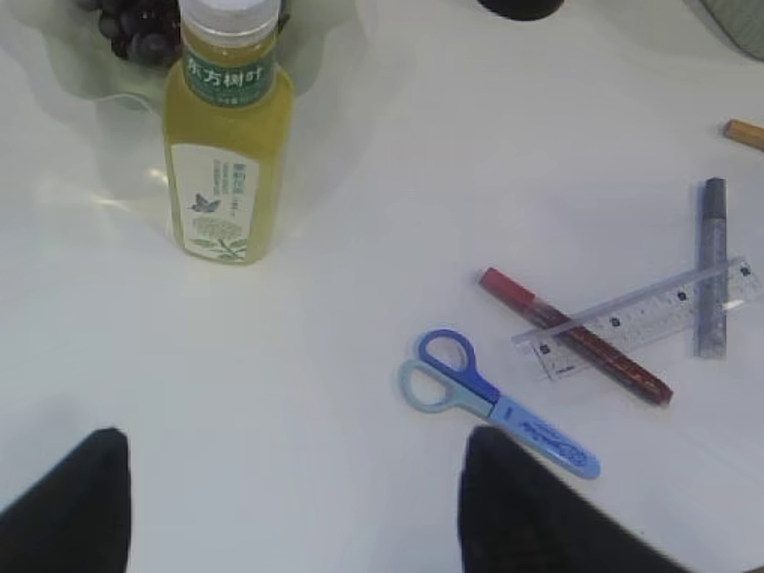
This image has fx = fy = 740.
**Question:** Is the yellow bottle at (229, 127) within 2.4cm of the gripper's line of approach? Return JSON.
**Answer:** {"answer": false}

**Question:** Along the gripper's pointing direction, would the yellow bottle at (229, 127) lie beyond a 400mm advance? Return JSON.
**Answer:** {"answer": false}

